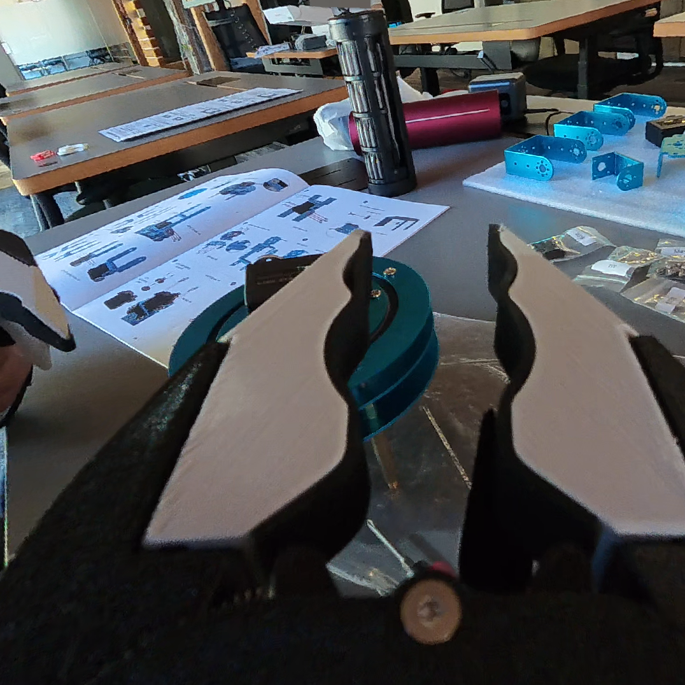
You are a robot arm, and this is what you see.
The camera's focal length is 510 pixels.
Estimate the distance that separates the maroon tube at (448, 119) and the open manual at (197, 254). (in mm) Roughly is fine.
about 347 millimetres
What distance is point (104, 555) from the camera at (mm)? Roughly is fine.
about 70 millimetres
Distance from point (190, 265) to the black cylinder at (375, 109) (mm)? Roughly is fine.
about 238 millimetres
